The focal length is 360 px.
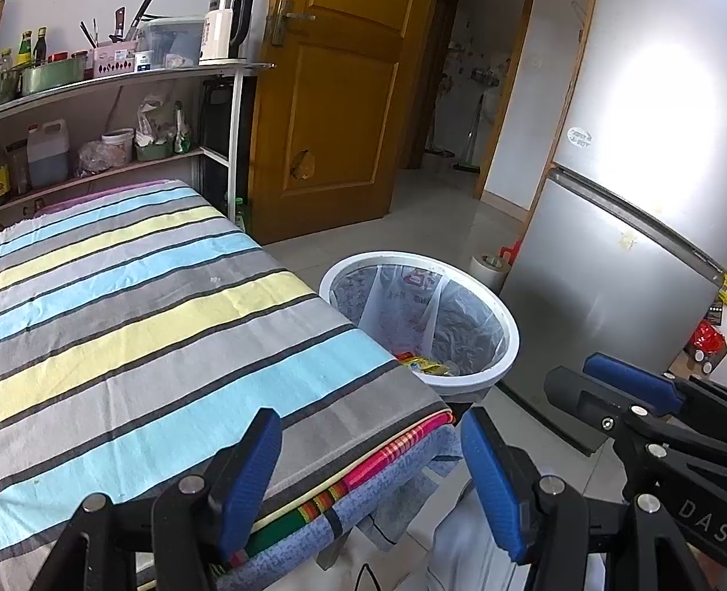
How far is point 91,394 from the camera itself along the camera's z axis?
186 millimetres

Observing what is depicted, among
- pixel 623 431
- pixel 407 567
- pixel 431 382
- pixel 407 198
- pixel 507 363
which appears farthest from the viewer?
pixel 407 198

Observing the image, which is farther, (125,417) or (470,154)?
(470,154)

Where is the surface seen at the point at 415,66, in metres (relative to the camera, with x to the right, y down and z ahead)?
(0.241, -1.097, 1.428)

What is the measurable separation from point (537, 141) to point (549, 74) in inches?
20.91

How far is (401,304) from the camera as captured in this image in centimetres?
53.5

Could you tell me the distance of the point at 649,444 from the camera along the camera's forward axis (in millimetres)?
79

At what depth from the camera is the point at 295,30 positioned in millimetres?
968

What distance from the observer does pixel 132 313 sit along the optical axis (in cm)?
26.2

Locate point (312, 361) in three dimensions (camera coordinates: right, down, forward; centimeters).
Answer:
(-3.7, 4.8, 25.5)

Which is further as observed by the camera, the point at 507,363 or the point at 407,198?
the point at 407,198

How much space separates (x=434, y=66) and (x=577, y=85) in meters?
2.54

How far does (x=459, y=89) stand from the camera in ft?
10.09

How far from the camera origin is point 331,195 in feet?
5.06

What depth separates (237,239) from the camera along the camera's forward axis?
15.39 inches

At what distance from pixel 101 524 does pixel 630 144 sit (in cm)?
86.1

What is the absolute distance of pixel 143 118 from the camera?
900 mm

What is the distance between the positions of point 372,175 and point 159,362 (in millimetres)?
1576

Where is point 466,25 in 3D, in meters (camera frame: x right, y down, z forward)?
(0.990, -2.691, 2.658)

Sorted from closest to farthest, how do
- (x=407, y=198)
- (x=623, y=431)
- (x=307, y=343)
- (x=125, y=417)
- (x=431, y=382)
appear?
(x=623, y=431), (x=125, y=417), (x=307, y=343), (x=431, y=382), (x=407, y=198)

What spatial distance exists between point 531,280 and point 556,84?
202.3 cm

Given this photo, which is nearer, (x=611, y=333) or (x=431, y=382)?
(x=431, y=382)

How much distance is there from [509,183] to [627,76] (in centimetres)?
206.7
